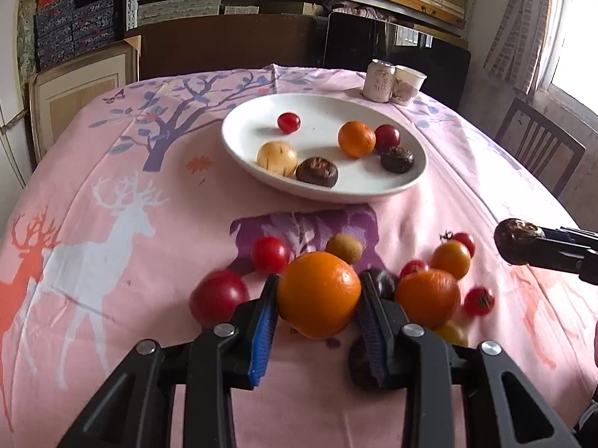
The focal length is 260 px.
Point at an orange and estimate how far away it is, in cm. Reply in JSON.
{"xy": [317, 290], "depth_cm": 10.2}
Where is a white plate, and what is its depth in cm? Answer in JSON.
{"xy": [248, 126], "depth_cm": 32.4}
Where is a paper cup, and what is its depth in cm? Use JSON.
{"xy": [408, 79], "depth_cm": 49.7}
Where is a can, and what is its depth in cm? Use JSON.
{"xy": [377, 89], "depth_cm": 51.2}
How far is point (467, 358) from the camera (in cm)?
6.5
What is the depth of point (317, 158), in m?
0.26
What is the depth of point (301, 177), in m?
0.25
